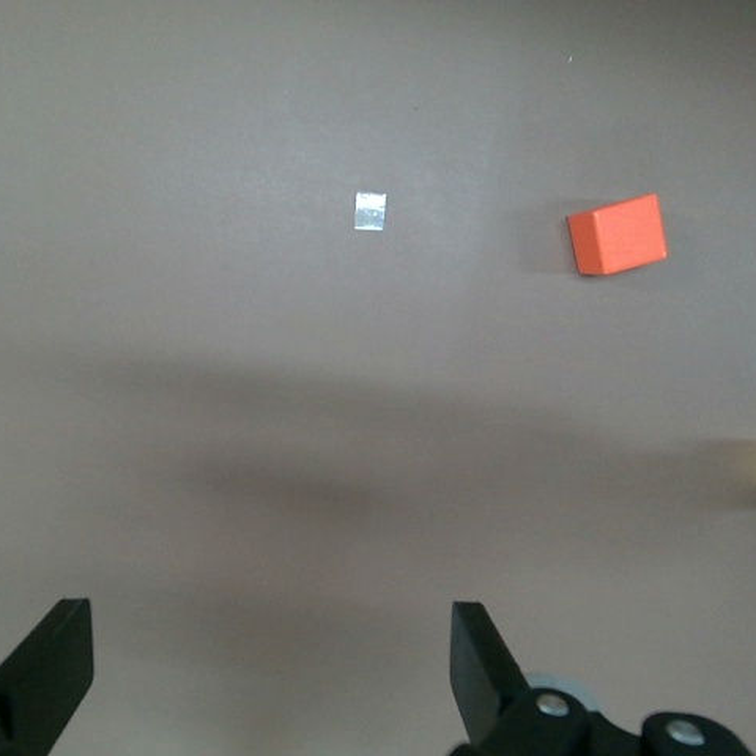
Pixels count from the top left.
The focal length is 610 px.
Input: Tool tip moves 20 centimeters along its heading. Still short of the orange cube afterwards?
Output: Yes.
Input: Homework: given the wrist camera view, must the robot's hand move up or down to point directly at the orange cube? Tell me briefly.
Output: Needs to go up.
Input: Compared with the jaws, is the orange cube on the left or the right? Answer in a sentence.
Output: That's right.
